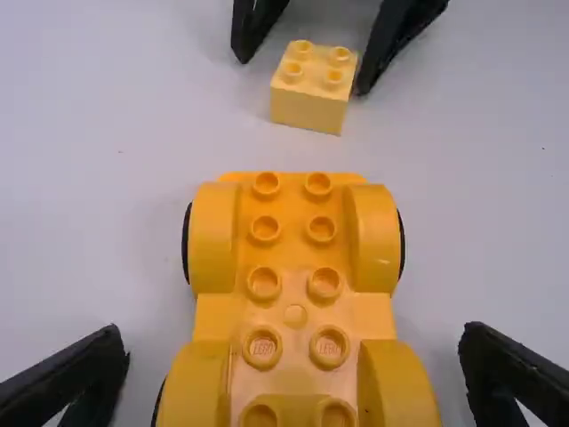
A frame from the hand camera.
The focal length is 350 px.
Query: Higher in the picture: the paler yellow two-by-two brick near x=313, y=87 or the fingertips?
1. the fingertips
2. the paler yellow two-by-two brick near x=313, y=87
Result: 2
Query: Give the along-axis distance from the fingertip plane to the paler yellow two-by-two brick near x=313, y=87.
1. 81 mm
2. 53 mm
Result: 1
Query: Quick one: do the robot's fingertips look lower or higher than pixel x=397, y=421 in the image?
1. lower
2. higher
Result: 2
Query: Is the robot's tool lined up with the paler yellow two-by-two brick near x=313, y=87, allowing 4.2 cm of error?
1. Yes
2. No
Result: 2
